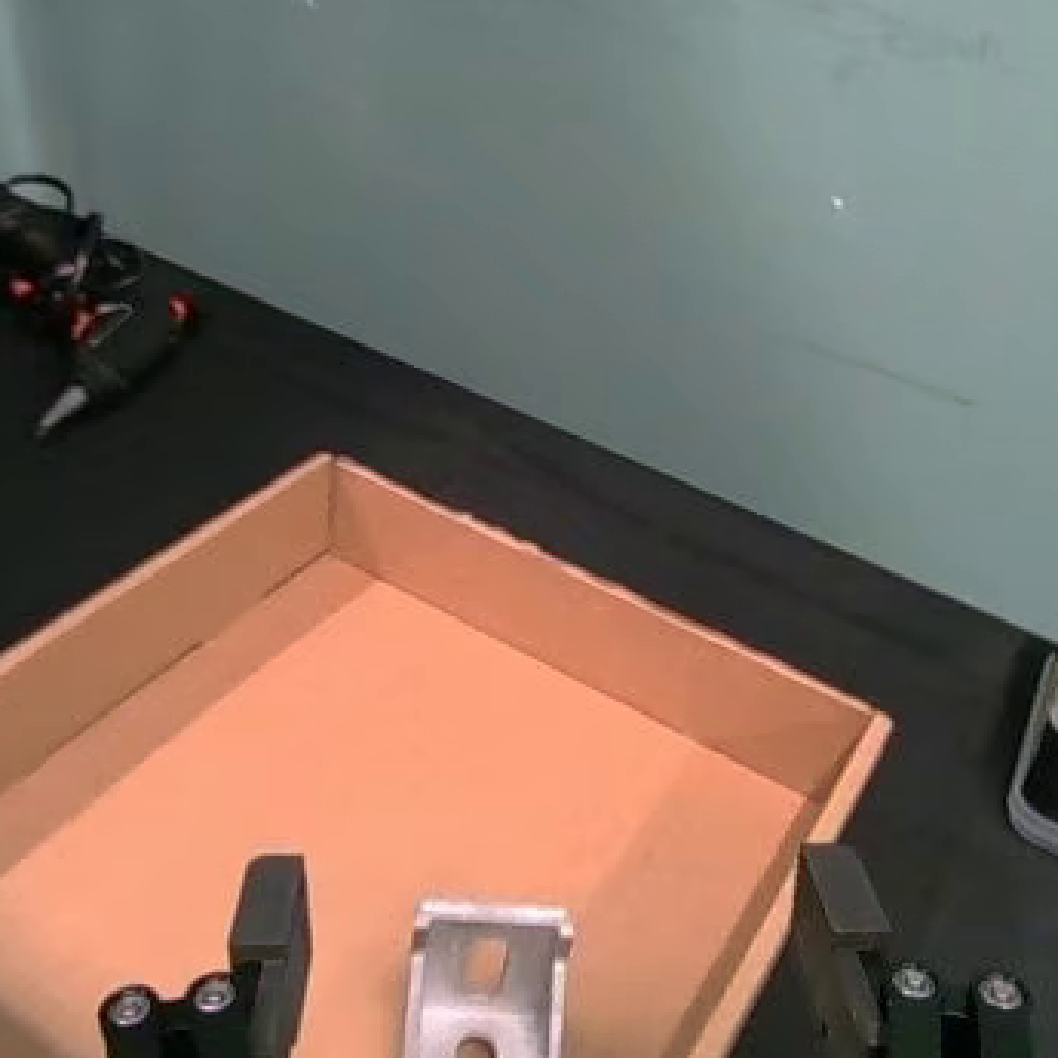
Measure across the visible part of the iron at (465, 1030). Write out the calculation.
Actual span ≈ 3.4 cm
Endpoints: (406, 1026), (559, 1038)
Span in pixels = √((559 − 406)² + (1038 − 1026)²) = 153 px
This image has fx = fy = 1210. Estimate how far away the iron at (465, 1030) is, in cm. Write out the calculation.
Distance from the camera = focal length × actual span / span in pixels = 1210 × 3.4 / 153 = 26.9 cm
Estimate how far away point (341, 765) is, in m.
0.35
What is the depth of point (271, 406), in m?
0.51
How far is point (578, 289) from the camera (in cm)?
81.2
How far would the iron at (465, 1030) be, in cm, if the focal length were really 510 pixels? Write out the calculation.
Distance from the camera = focal length × actual span / span in pixels = 510 × 3.4 / 153 = 11.3 cm
